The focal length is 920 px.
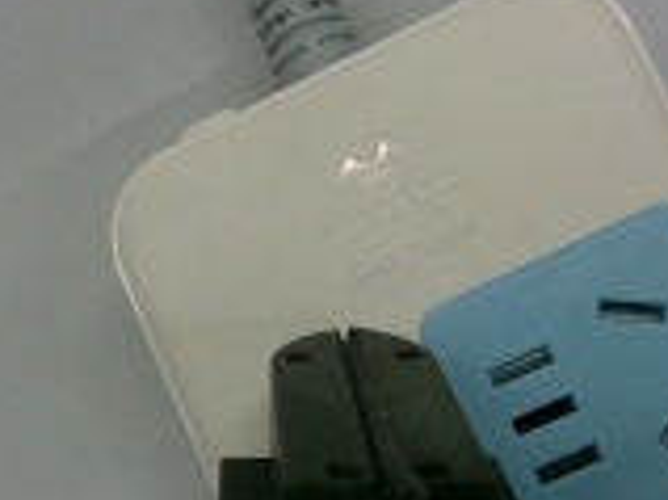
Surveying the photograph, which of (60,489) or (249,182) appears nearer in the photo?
(249,182)

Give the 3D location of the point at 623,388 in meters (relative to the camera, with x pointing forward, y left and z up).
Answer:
(0.109, -0.034, -0.017)

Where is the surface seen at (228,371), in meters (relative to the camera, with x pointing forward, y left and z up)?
(0.113, 0.013, -0.015)

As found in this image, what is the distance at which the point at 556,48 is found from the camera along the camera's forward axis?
117mm

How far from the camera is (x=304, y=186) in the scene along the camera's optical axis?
0.381ft

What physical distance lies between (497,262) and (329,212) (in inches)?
0.85

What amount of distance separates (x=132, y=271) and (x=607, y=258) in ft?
0.19

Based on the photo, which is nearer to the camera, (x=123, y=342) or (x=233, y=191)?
(x=233, y=191)

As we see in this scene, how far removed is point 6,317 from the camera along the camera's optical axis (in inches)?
5.81

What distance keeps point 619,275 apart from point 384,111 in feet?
0.11

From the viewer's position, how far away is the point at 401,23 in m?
0.15

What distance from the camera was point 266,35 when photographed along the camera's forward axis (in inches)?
5.19

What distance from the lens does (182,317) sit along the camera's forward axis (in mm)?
115

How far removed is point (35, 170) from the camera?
0.495 feet

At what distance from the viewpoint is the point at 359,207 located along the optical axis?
11.5 cm

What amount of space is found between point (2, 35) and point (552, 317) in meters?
0.10

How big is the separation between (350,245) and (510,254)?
19mm

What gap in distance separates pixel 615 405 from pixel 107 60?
9.7 cm

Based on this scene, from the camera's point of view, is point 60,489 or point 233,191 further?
point 60,489

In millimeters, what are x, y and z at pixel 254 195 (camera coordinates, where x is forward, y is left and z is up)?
(117, 10, 7)

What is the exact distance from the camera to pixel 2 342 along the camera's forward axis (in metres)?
0.15
